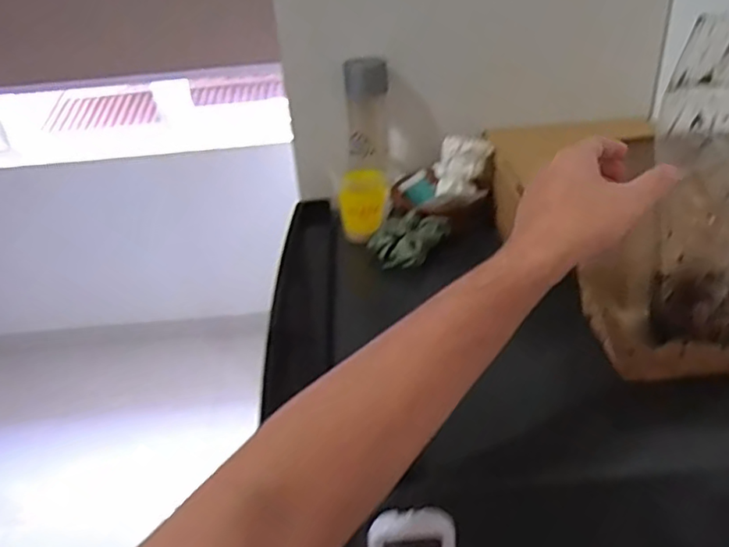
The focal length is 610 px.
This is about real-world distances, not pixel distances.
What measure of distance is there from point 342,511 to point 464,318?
13.8cm

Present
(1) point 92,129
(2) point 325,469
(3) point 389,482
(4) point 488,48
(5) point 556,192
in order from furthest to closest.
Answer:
(1) point 92,129 → (4) point 488,48 → (5) point 556,192 → (3) point 389,482 → (2) point 325,469

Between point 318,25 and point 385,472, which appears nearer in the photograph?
point 385,472

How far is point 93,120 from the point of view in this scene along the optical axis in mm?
2495

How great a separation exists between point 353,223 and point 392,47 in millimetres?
301

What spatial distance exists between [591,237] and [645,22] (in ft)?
2.343

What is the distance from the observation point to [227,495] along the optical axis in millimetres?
335

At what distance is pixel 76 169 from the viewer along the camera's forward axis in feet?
8.487

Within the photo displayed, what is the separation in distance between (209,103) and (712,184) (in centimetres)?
195.9

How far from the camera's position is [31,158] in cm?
249.6

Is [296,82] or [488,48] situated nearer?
[296,82]

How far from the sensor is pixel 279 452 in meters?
0.345

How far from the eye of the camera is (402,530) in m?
0.486

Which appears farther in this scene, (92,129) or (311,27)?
(92,129)

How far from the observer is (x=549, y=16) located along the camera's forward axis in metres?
0.967

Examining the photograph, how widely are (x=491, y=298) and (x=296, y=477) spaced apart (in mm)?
165

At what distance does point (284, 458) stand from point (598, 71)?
35.40 inches

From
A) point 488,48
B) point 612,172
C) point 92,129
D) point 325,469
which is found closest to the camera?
point 325,469

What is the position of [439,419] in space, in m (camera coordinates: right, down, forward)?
(0.050, 0.096, 0.401)

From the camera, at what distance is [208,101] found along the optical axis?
2219 millimetres

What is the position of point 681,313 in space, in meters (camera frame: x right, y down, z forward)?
(0.305, 0.039, 0.588)

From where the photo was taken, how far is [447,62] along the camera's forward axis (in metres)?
0.973

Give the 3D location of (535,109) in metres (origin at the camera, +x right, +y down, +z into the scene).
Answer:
(0.292, -0.280, 1.041)
